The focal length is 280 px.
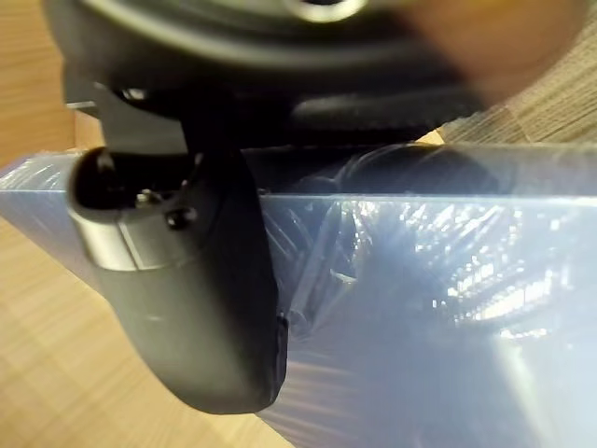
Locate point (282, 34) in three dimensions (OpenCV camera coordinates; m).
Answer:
(-0.003, -0.027, 0.040)

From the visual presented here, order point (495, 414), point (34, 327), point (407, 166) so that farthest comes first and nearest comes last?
point (34, 327) → point (495, 414) → point (407, 166)

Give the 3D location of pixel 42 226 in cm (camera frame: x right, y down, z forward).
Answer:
(-12.4, 0.0, 13.2)

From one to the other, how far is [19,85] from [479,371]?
1.633 ft

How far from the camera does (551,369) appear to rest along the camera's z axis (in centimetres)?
6.9

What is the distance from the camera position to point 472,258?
61mm

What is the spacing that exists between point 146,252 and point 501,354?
3.37 inches

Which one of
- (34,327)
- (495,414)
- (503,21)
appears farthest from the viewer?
(34,327)

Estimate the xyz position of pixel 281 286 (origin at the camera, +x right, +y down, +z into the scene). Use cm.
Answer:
(-0.7, 1.7, 8.1)

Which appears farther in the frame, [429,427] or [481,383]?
[429,427]

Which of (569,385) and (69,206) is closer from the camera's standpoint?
(69,206)

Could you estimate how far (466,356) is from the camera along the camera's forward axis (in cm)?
7.6

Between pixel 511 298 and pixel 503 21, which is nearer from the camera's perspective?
pixel 503 21

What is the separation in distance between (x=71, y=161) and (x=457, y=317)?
150mm

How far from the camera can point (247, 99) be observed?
51 mm

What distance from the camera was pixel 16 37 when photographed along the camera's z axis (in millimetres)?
276

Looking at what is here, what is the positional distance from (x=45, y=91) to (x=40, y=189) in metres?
0.359

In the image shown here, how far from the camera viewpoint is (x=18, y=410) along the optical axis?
12.63 inches

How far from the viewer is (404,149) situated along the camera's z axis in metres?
0.064

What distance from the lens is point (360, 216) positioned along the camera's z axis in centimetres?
6.2

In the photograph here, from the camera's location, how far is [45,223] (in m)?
0.129

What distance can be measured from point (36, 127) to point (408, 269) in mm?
530

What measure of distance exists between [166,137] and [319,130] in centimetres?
3.0
